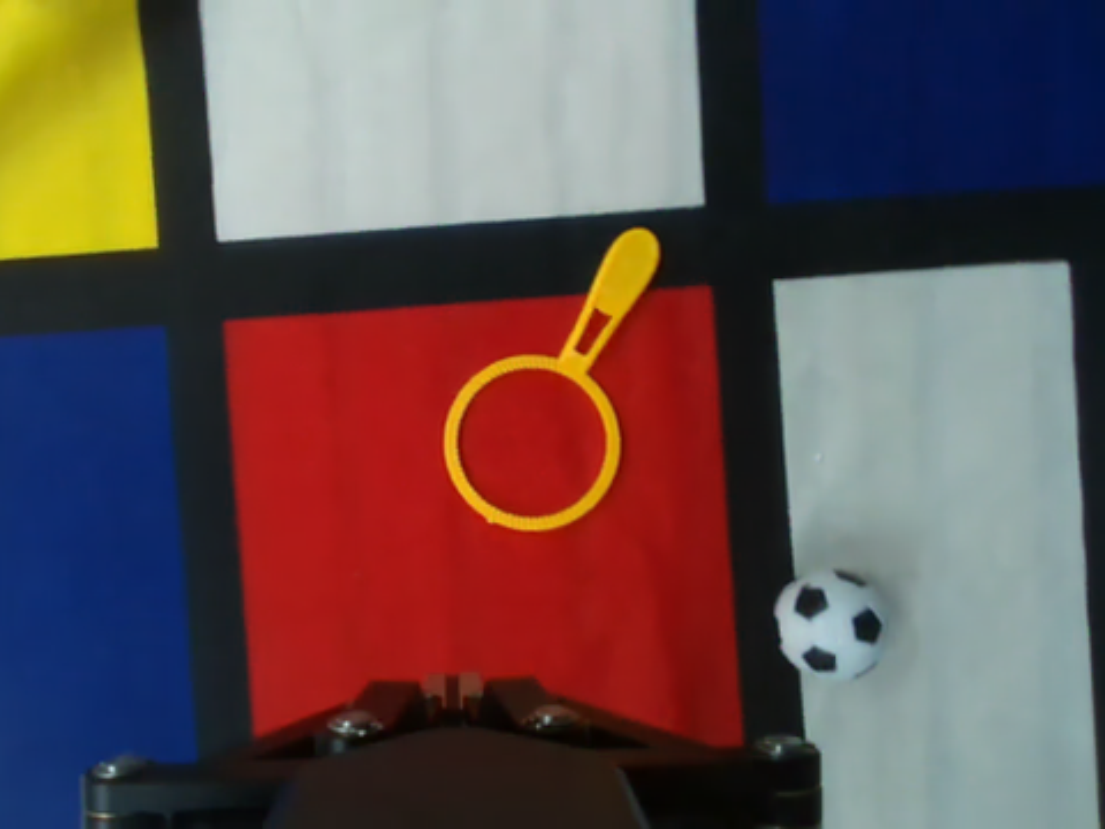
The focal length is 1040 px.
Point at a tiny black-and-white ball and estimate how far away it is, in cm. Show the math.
Location: (829, 609)
Opposite edges: (779, 625), (885, 625)
Size in pixels = 885 - 779 = 106 px
Actual size ≈ 3.3 cm
Depth = focal length × actual size / size in pixels = 1040 × 3.3 / 106 = 32.4 cm
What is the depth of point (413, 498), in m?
0.359
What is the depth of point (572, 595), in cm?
35.8
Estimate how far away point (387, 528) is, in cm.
36.0
